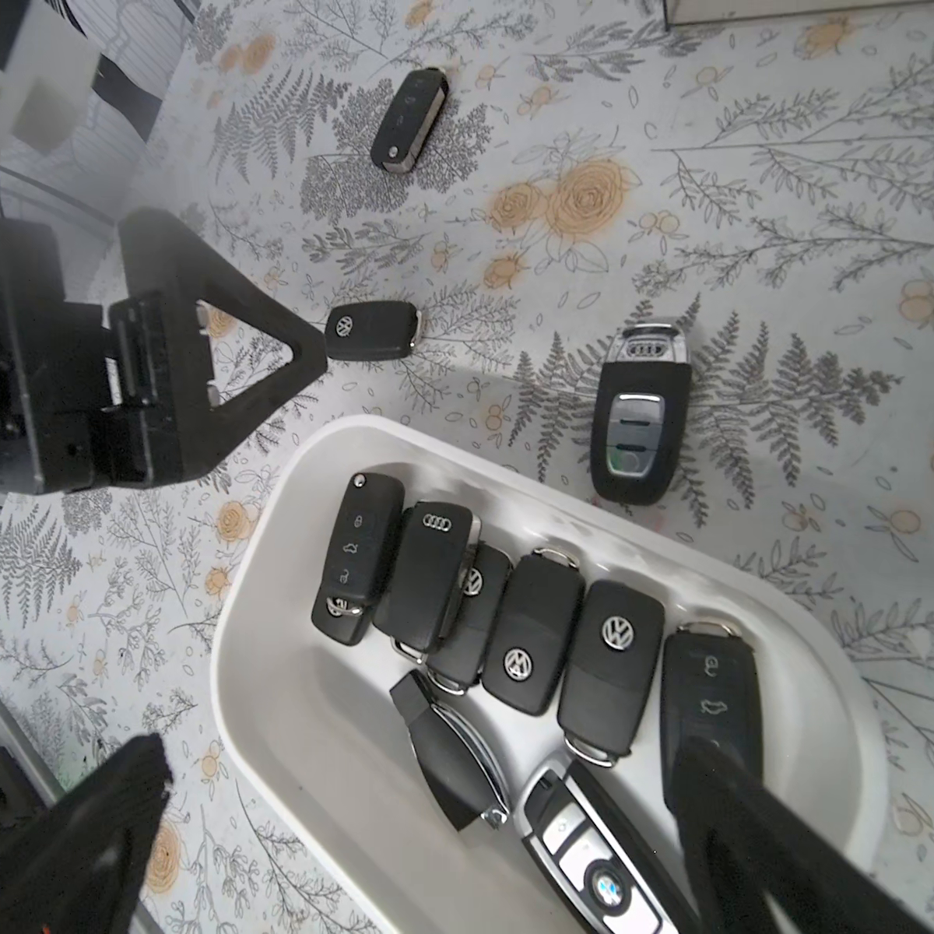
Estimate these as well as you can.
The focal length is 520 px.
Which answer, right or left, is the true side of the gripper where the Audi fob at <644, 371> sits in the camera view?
right
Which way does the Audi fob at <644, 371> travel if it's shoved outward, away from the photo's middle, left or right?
right
